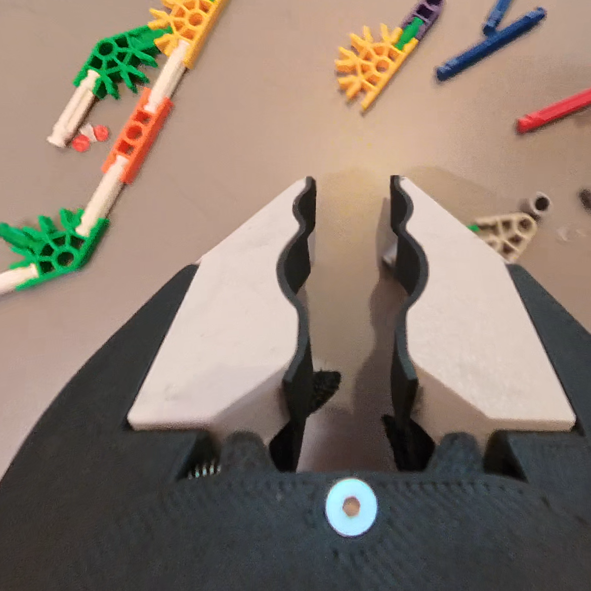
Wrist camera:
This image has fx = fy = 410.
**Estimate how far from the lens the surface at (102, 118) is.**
It's about 170 millimeters away.

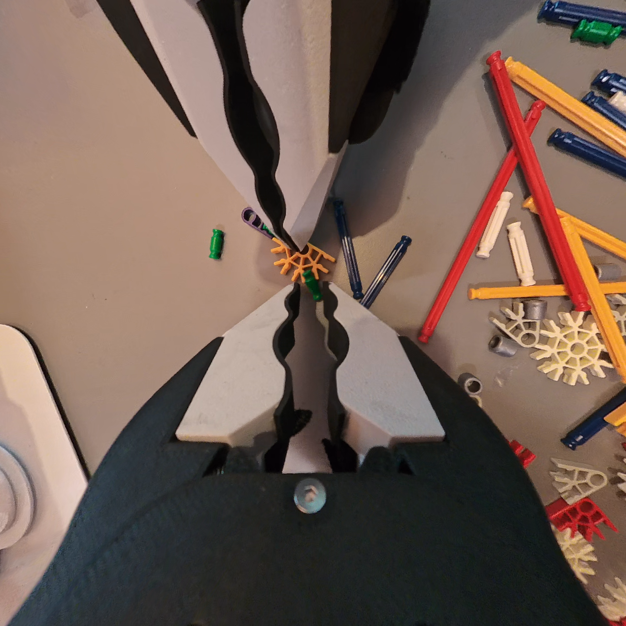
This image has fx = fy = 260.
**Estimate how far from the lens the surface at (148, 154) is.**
It's about 166 millimeters away.

